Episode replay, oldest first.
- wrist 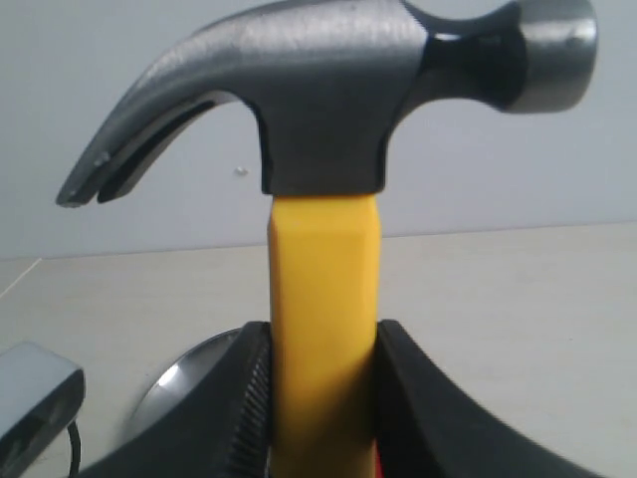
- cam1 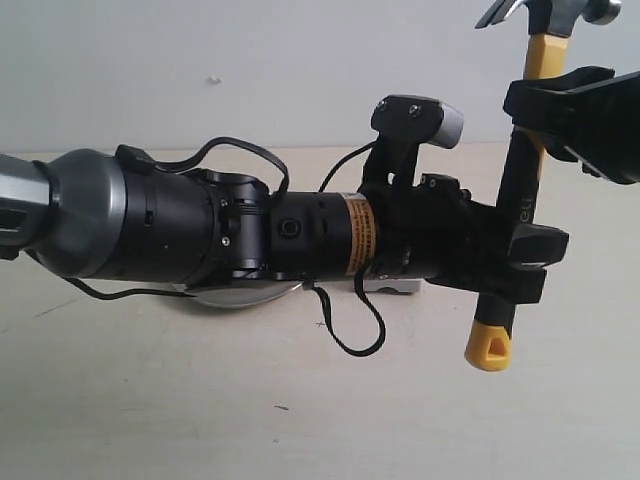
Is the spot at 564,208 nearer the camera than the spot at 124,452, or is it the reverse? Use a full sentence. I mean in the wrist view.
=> From the camera's viewpoint, the closer of the spot at 564,208 and the spot at 124,452 is the spot at 124,452.
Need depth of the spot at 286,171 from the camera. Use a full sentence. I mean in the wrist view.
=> From where the picture was taken, the spot at 286,171 is about 3.6 inches away.
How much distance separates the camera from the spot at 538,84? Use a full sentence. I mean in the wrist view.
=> The estimated depth of the spot at 538,84 from the camera is 3.1 inches.
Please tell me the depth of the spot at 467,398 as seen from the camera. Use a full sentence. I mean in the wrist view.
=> The distance from the camera to the spot at 467,398 is 3.3 inches.
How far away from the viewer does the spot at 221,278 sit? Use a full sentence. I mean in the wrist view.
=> Relative to the camera, the spot at 221,278 sits at a depth of 28.6 inches.
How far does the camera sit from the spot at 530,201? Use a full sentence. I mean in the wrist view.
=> The camera's distance to the spot at 530,201 comes out to 22.1 inches.
